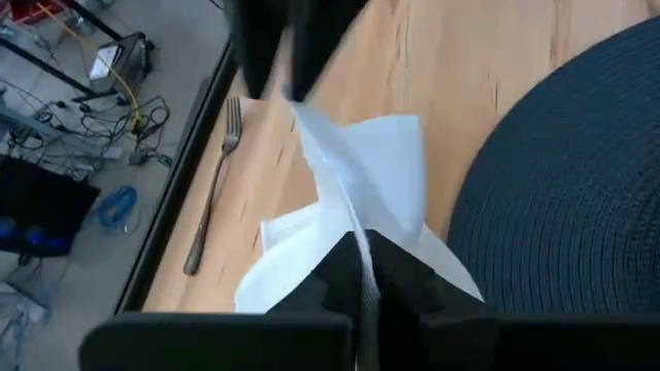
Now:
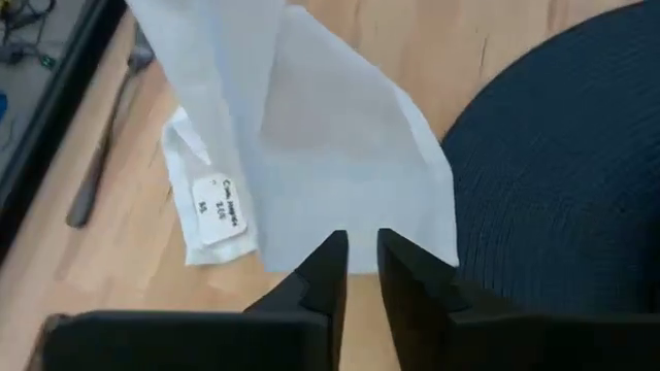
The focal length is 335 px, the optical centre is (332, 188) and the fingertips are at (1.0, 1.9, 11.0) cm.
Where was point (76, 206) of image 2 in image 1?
[189, 260]
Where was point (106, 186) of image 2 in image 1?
[210, 242]
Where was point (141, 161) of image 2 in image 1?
[234, 219]
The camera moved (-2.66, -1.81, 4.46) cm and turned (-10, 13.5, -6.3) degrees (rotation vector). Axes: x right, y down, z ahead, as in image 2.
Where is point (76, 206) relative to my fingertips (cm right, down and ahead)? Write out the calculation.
Same point in image 1: (189, 260)
Lens distortion: small
Corrected for the turn = (189, 260) rotated by (10, -13.5, 6.3) degrees = (82, 184)
Shift in y = 184 - 206 = -22 px
Pixels from centre = 184 - 188 = -4 px
Depth = (focal length * move down - pixels from centre * move ahead) / shift = (335 * (-1.81) - (-4) * 4.46) / (-22) = (-606.35 - (-17.84)) / (-22) = -588.51 / (-22) = 26.8 cm
Right of the camera ≈ -20.8 cm
Down from the camera ≈ 1.5 cm
Offset = (right, down, depth) - fingertips = (-20.8, 1.5, 26.8) - (1.0, 1.9, 11.0) = (-21.8, -0.4, 15.8) cm
Is that point where the fingertips would close? no
